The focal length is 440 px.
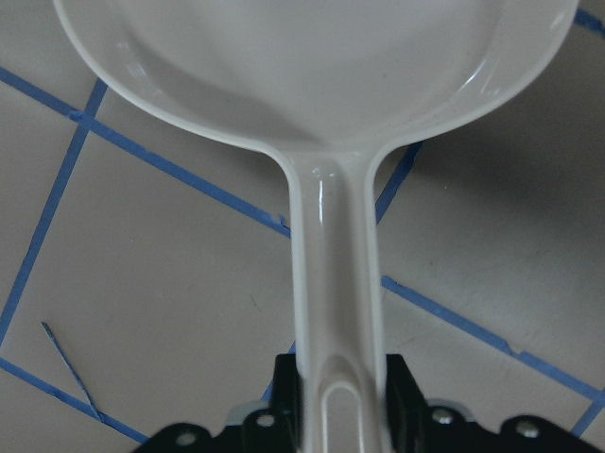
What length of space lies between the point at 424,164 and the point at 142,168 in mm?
225

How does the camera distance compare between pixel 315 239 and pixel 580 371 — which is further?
pixel 580 371

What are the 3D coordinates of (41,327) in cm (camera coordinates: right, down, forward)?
(-23.3, 8.8, 38.7)

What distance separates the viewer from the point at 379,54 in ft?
0.695

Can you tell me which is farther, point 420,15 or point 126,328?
point 126,328

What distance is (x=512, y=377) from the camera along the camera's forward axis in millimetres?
361

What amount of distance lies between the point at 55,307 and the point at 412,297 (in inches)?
12.07

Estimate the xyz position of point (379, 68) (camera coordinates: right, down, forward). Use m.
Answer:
(0.036, -0.077, 0.212)

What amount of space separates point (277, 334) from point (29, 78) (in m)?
0.288

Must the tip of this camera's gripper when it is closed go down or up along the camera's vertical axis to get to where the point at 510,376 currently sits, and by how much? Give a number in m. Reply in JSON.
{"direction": "down", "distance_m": 0.065}

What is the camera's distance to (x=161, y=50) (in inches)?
8.16

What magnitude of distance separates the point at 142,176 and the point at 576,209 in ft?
1.119

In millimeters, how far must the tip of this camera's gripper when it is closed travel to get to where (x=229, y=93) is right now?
140

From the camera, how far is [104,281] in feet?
1.228

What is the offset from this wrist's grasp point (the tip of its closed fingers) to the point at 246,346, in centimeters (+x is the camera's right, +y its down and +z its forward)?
(-6.3, 4.4, 21.4)

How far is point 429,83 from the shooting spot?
21.1cm

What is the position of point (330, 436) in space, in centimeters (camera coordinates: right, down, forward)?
(0.8, 6.3, 13.2)

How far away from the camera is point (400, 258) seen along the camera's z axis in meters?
0.351

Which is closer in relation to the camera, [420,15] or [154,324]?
[420,15]

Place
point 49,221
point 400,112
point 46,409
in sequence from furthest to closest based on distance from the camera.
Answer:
point 46,409 > point 49,221 > point 400,112

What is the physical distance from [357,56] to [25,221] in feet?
1.036

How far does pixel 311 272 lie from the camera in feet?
0.475

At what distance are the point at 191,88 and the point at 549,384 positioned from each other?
1.166 ft

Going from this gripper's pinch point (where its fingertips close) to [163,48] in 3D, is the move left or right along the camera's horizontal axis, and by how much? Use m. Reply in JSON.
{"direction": "left", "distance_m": 0.080}

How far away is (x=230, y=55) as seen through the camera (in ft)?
0.691

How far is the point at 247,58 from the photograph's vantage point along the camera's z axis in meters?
0.211

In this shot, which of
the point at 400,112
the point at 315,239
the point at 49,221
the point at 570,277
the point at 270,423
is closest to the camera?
the point at 270,423
